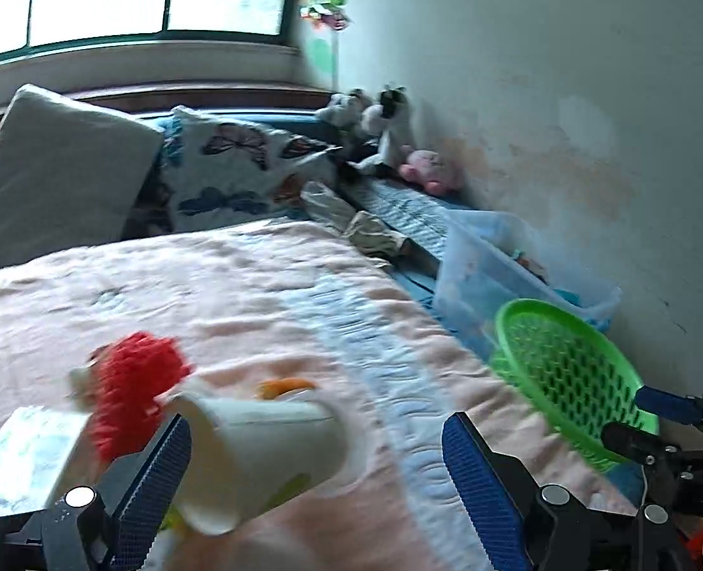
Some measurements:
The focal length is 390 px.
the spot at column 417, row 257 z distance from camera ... 1180 millimetres
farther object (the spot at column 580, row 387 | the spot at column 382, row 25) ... the spot at column 382, row 25
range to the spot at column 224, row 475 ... 149 millimetres
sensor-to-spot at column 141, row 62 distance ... 1374 millimetres
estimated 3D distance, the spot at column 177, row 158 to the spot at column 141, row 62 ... 851 millimetres
